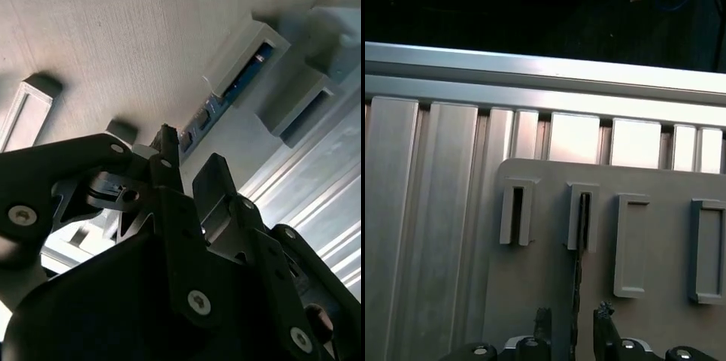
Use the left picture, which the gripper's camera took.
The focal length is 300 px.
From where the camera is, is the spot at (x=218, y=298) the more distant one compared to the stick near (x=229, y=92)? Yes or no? No.
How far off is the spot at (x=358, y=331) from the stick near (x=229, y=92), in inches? 4.0 inches.
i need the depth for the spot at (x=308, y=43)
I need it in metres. 0.150 metres.
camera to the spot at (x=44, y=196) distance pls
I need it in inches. 3.1 inches.
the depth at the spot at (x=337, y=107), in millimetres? 173 millimetres.
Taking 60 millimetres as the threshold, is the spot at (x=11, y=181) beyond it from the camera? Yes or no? Yes.
